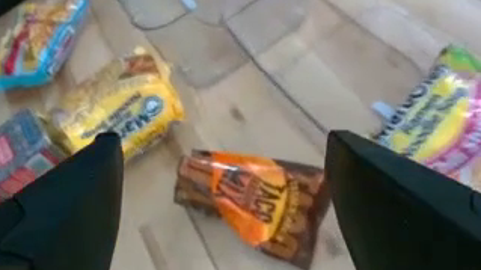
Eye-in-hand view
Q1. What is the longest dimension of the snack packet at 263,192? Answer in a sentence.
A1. The maximum extent of the snack packet at 263,192 is roughly 11.5 centimetres.

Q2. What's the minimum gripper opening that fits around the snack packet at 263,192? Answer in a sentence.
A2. To fit around the snack packet at 263,192, the fingers should spread 6.3 centimetres.

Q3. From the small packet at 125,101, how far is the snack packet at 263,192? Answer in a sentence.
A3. The 3D distance between the small packet at 125,101 and the snack packet at 263,192 comes to 15.1 centimetres.

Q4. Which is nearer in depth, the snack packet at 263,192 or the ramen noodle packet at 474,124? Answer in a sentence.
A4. Out of the snack packet at 263,192 and the ramen noodle packet at 474,124, closest to the camera is the ramen noodle packet.

